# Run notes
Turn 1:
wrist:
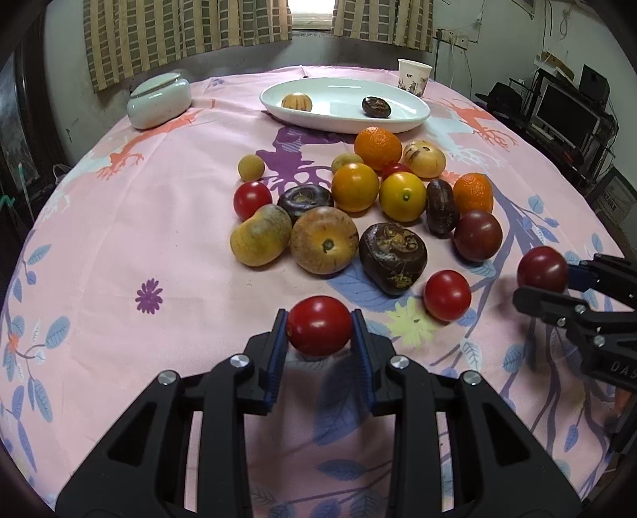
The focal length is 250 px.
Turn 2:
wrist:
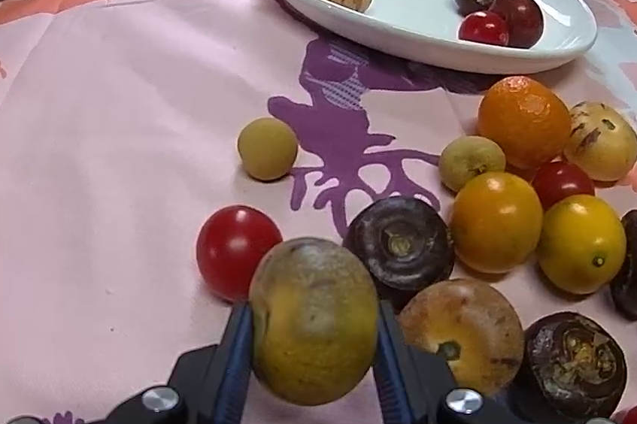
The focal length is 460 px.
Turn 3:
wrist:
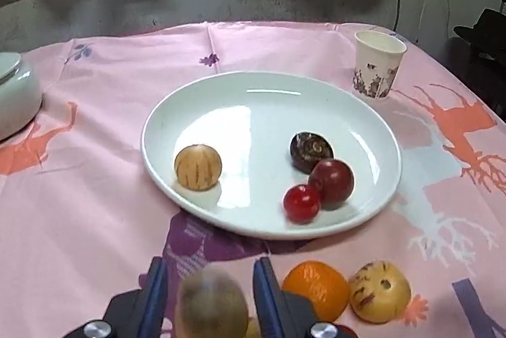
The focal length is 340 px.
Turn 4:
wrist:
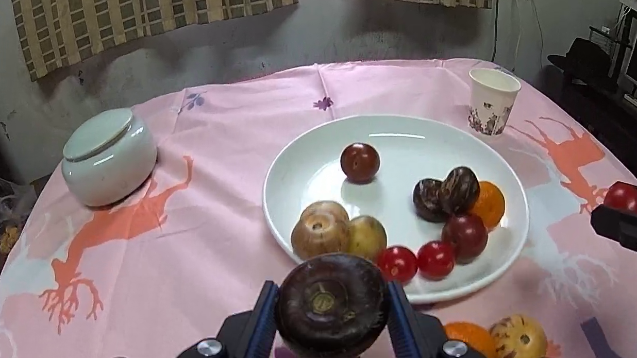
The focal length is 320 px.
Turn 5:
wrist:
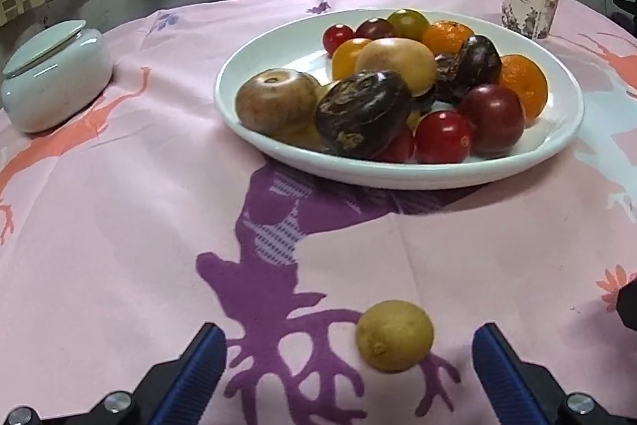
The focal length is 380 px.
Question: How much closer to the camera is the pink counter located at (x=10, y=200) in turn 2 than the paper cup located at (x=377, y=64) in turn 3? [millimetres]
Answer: 201 mm

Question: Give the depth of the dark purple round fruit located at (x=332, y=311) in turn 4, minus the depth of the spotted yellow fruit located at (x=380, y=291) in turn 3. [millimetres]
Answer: -103 mm

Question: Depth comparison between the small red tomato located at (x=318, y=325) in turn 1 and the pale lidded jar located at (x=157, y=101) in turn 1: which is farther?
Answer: the pale lidded jar

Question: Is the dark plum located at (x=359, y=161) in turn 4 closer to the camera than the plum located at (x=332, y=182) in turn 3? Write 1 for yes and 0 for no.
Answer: 0

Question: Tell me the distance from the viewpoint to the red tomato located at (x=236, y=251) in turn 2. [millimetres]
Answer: roughly 146 mm

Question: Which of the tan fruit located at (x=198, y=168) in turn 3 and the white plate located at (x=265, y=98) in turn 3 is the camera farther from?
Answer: the white plate

